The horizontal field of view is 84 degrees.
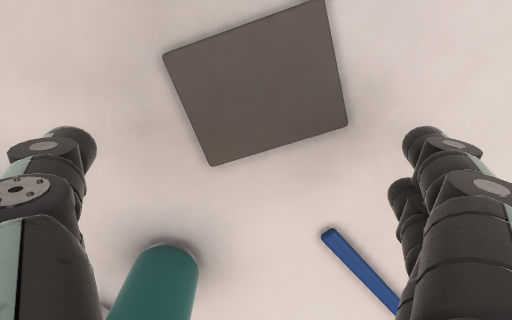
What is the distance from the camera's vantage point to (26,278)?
2.31 inches

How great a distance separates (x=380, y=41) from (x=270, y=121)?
0.08 m

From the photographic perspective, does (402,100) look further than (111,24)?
Yes

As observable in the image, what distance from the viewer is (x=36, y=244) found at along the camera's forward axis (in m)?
0.07

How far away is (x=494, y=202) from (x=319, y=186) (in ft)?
0.46

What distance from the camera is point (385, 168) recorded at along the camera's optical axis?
0.691ft

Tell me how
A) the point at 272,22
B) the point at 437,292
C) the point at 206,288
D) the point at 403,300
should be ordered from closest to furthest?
the point at 437,292 < the point at 403,300 < the point at 272,22 < the point at 206,288

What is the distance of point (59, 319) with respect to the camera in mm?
54

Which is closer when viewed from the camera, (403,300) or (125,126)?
(403,300)

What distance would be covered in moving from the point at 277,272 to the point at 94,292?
20.5cm

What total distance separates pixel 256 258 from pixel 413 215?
148mm

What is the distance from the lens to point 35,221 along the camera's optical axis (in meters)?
0.07

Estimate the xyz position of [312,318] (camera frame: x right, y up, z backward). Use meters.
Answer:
(0.055, -0.155, -0.280)

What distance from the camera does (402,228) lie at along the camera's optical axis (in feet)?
0.43

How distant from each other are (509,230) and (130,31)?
0.19 meters

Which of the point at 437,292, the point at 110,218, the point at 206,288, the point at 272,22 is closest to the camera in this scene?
the point at 437,292

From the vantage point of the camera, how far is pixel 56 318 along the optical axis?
54 mm

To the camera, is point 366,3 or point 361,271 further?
point 361,271

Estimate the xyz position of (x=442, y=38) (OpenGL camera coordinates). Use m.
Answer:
(0.113, 0.074, -0.173)

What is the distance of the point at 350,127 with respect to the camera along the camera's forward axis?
197 millimetres

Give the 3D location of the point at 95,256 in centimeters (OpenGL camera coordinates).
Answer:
(-13.6, -8.2, -24.2)

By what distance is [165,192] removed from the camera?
0.22m

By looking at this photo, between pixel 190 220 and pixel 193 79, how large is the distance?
4.39 inches
